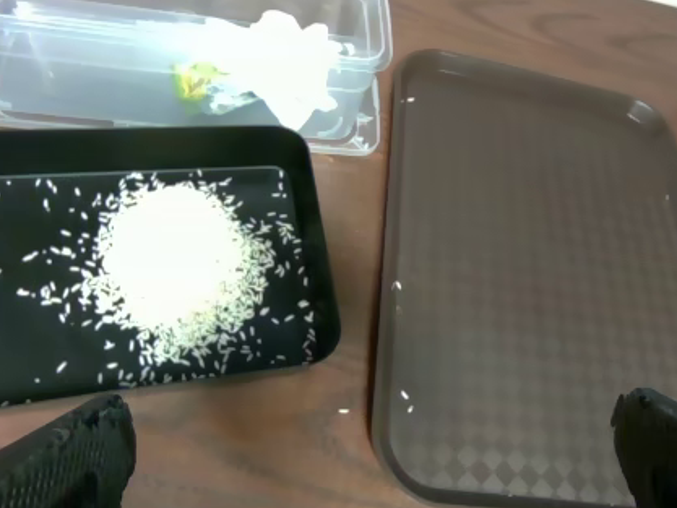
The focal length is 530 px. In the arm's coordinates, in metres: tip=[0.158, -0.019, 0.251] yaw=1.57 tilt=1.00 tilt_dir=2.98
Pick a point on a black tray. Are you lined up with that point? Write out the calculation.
Black tray: pixel (552, 304)
Spot straight below the gripper: (265, 503)
Error right in the image ≈ 0.212 m
Error up in the image ≈ 0.147 m
Image right, in the arm's axes = (cos(yaw), sin(yaw)) = (cos(1.57), sin(1.57)) = (0.001, 1.000)
Image up, in the arm's axes = (-sin(yaw), cos(yaw)) = (-1.000, 0.001)
Move = error right × image right + error up × image up = 0.212 × (0.001, 1.000) + 0.147 × (-1.000, 0.001) = (-0.147, 0.212) m
Goal = tip + move = (0.158, -0.019) + (-0.147, 0.212) = (0.011, 0.193) m
Distance to move = √((-0.147)² + 0.212²) = 0.258 m
Lined up (within 0.02 m)? 0.258 ≥ 0.02, so no
